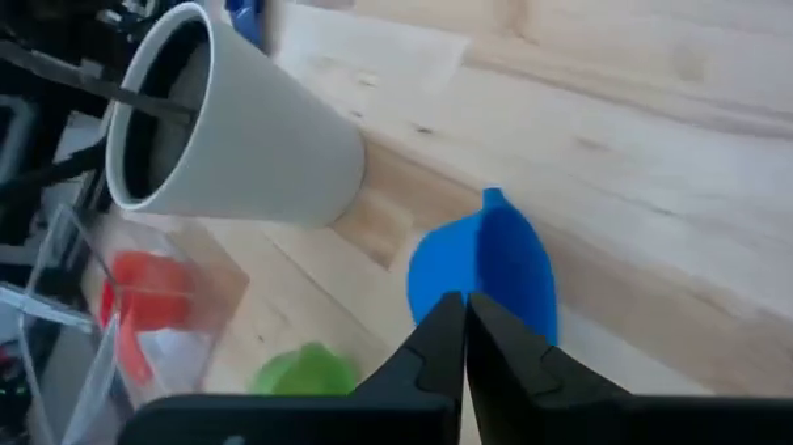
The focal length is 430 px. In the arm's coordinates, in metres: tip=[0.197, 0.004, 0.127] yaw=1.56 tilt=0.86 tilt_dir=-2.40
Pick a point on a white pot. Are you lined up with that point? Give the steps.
White pot: at (266, 164)
Spot straight below the gripper: (614, 323)
Error right in the image ≈ -0.172 m
Error up in the image ≈ 0.098 m
Image right, in the arm's axes = (cos(yaw), sin(yaw)) = (cos(1.56), sin(1.56)) = (0.011, 1.000)
Image up, in the arm's axes = (-sin(yaw), cos(yaw)) = (-1.000, 0.011)
Move = error right × image right + error up × image up = -0.172 × (0.011, 1.000) + 0.098 × (-1.000, 0.011) = (-0.100, -0.171) m
New position = tip + move = (0.197, 0.004) + (-0.100, -0.171) = (0.097, -0.167) m
Length of the move = √((-0.100)² + (-0.171)²) = 0.198 m
Lined up (within 0.02 m)? 0.198 ≥ 0.02, so no
